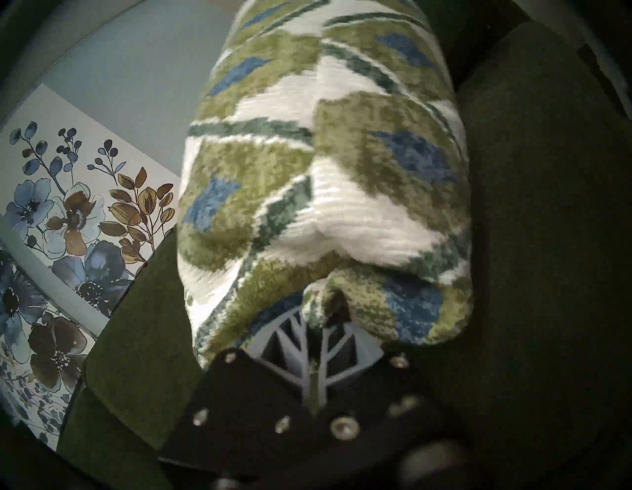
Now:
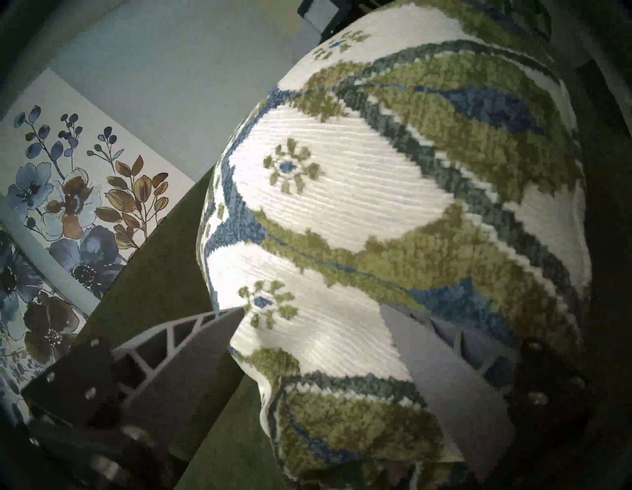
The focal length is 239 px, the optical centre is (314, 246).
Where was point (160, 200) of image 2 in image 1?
[166, 211]
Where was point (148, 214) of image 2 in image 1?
[154, 227]
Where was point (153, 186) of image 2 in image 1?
[158, 197]
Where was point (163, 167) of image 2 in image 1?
[167, 178]
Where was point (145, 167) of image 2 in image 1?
[148, 178]
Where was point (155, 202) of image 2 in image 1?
[161, 213]
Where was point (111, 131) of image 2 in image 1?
[112, 144]
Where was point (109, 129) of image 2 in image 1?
[109, 142]
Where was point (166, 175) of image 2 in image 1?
[171, 186]
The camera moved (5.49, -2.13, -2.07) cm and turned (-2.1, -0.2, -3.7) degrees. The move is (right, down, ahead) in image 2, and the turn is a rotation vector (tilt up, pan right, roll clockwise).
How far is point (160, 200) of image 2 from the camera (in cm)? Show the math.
In image 1: (166, 211)
Lens distortion: too large to triangulate
Depth by eye ~ 93.9 cm
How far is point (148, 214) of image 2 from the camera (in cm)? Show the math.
In image 1: (154, 227)
Lens distortion: too large to triangulate
Depth by eye ~ 91.3 cm
